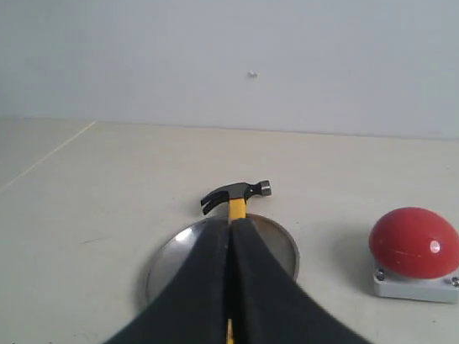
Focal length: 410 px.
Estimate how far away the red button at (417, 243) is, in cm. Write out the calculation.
Real size ≈ 7.2 cm
Endpoints: (402, 274), (433, 213)
Size in the image = √((433 - 402)² + (274 - 213)²) = 68 px
Depth = focal length × real size / size in the image = 410 × 7.2 / 68 = 43.4 cm
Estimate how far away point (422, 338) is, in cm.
39.4
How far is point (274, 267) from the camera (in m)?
0.088
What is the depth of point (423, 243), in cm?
40.6
